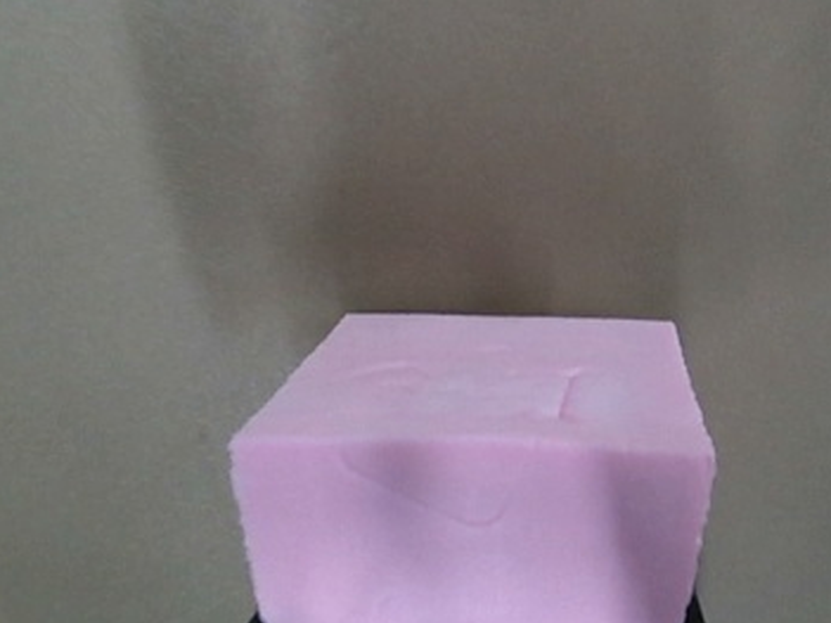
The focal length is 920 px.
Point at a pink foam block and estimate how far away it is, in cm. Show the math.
Location: (477, 491)
Endpoints: (252, 568), (694, 568)
Size in the image = 694 − 252 = 442 px
True size ≈ 5.6 cm
Depth = focal length × true size / size in the image = 920 × 5.6 / 442 = 11.7 cm
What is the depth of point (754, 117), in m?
0.176
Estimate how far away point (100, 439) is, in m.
0.180
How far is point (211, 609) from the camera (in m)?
0.193
